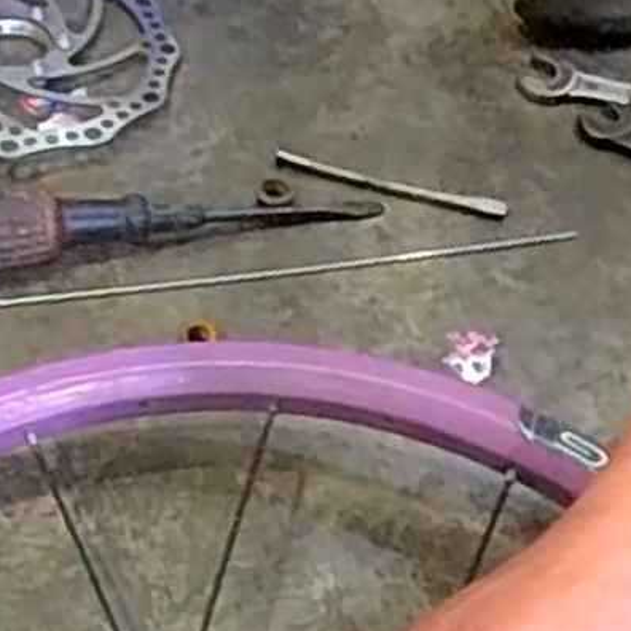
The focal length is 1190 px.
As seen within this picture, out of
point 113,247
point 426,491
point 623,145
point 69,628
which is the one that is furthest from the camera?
point 623,145

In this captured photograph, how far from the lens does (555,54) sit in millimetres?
596

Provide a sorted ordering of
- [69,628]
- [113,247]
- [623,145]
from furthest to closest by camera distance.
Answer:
1. [623,145]
2. [113,247]
3. [69,628]

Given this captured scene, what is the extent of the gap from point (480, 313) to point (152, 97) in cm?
18.3

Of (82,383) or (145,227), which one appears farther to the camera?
(145,227)

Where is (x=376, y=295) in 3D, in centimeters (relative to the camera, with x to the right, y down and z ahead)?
(2.6, -0.8, 49.9)

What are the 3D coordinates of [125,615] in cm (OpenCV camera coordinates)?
(-6.6, 10.4, 40.5)

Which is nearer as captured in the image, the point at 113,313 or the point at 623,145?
the point at 113,313

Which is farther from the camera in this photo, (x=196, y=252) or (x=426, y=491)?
(x=196, y=252)

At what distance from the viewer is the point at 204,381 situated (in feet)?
1.341

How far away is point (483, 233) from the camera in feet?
1.720

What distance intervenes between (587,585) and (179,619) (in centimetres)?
18.4

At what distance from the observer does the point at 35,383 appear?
40.4 cm

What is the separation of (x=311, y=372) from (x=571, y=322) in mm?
143

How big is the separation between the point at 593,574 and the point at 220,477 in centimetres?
20.1

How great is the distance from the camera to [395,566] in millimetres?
425

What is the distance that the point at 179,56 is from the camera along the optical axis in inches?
22.55

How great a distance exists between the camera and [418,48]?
1.976 feet

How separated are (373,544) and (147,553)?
0.268 ft

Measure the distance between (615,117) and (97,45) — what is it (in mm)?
249

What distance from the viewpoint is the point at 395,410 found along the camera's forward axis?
40.0 centimetres

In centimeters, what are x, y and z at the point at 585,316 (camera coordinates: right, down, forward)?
(11.4, 0.0, 50.3)

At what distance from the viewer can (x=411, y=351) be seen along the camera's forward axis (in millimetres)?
487
